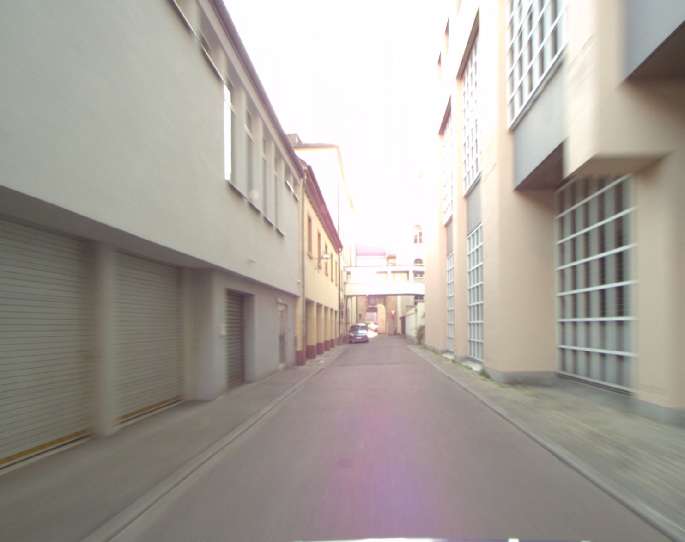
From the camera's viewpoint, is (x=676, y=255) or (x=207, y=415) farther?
(x=207, y=415)

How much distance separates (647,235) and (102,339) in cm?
766

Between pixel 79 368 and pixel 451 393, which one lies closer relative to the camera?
pixel 79 368

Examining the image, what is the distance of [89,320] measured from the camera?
5.69 metres

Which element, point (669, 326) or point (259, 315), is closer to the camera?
point (669, 326)

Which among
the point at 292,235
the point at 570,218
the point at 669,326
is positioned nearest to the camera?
the point at 669,326

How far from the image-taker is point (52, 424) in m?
5.13

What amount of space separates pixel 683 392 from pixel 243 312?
940cm

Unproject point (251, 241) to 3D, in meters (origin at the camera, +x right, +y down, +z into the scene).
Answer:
(-2.18, -0.68, 10.70)

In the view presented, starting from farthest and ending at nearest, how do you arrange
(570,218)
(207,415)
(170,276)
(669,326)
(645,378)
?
(570,218) > (170,276) > (207,415) > (645,378) > (669,326)

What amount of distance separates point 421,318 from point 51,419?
87.3 ft

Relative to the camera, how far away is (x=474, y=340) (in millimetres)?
13961

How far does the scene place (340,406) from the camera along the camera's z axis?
8276 millimetres

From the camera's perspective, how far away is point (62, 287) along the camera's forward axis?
5.53 meters

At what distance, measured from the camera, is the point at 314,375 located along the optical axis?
13721 millimetres

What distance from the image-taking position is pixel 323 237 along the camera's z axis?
81.3ft

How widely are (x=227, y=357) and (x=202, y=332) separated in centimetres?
191

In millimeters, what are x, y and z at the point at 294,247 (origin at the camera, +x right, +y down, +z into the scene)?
(-1703, -807, 16191)

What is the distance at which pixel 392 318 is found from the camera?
6037 cm

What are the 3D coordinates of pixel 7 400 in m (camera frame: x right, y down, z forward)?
(-3.51, 1.39, 4.56)

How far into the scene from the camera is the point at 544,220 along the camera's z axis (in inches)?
386

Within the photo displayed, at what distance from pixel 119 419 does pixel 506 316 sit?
8012 millimetres

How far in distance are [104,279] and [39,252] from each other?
0.82 metres
